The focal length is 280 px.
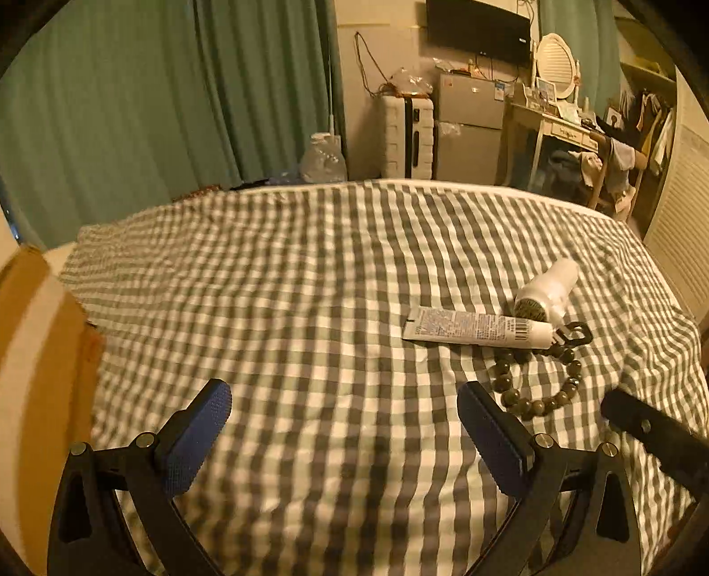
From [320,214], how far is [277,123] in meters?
1.755

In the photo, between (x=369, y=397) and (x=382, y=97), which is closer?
(x=369, y=397)

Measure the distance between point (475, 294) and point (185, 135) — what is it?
179.4 centimetres

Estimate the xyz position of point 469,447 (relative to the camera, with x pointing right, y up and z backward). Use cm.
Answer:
(7.3, -9.7, -13.9)

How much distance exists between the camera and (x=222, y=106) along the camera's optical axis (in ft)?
4.732

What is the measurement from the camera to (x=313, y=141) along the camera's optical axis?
125.4cm

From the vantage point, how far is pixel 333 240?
0.896 feet

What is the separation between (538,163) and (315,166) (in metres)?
1.304

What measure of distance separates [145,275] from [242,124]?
182.3cm

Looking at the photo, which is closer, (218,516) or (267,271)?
(218,516)

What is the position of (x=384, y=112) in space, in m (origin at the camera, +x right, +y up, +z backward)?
(0.164, 0.925, -1.229)

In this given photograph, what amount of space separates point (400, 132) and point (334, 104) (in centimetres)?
59.5

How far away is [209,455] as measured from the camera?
0.450 ft

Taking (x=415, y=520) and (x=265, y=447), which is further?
(x=265, y=447)

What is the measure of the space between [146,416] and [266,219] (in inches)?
9.55

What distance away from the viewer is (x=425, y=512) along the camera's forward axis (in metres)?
0.114

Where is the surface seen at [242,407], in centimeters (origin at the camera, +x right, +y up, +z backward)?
(-7.6, -8.1, -16.3)

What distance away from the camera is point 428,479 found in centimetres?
12.8

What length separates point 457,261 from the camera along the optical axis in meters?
0.243

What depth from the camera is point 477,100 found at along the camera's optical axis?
112.1 cm

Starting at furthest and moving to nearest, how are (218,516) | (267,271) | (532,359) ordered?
(267,271), (532,359), (218,516)

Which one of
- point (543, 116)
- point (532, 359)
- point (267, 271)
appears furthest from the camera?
point (543, 116)

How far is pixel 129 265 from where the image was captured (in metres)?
0.275
